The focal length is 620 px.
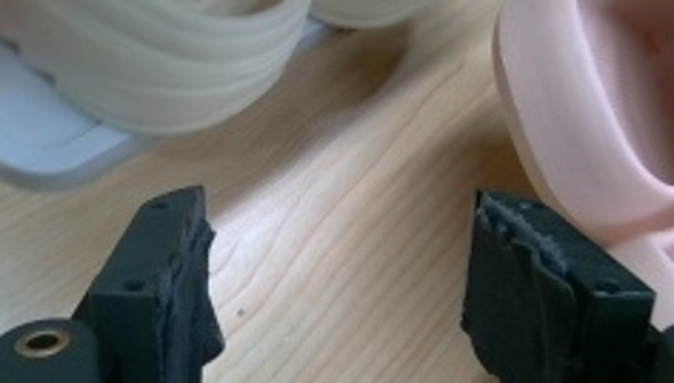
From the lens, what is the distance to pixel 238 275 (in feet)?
0.675

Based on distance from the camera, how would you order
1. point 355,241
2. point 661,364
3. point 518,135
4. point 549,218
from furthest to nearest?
1. point 355,241
2. point 518,135
3. point 549,218
4. point 661,364

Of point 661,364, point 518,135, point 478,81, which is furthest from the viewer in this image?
point 478,81

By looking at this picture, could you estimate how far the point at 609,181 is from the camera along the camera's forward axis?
186mm

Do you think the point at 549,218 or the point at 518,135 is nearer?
the point at 549,218

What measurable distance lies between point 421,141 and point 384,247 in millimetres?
57

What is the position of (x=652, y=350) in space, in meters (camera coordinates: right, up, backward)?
(0.037, -0.019, -0.076)

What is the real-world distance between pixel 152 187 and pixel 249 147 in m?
0.042

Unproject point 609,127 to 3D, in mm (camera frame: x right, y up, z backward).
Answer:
(77, 18, -185)

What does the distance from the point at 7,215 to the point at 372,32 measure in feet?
0.587

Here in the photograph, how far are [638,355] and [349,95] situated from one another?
0.201m

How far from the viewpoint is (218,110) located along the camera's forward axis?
0.644 ft

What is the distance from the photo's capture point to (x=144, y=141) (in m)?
0.210

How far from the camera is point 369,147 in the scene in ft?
0.843

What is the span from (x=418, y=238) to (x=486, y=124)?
0.254 ft

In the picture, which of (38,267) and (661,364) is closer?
(661,364)

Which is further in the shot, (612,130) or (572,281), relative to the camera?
(612,130)

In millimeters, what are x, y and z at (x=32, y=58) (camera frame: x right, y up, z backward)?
(-99, 43, -193)

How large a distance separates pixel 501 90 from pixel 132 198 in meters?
0.126

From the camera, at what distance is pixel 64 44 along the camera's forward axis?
17.9 cm

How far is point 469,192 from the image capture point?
26.8 cm

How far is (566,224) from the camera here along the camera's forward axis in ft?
0.309

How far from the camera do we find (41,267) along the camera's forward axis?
0.180 meters
